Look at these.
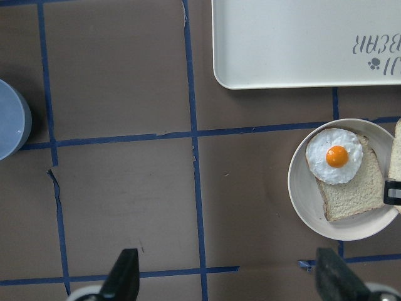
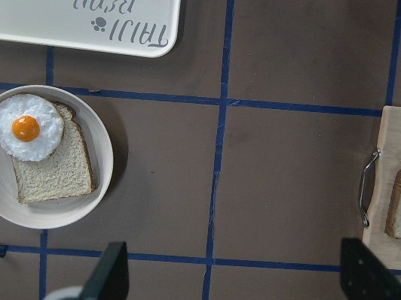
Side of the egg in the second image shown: left.
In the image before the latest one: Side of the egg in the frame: right.
